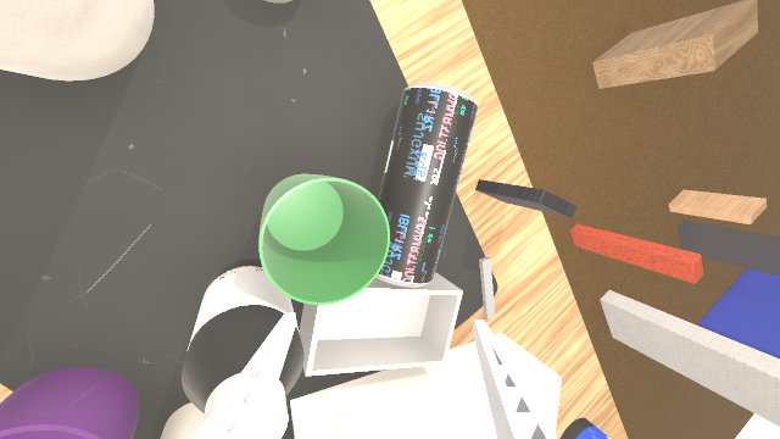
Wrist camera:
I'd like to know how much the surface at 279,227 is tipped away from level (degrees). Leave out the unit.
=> 0
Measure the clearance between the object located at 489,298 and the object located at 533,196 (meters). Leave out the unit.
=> 0.054
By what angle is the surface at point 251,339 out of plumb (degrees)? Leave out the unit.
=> 30
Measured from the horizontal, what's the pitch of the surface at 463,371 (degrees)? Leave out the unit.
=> 90
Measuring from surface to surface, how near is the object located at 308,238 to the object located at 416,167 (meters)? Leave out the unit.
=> 0.013
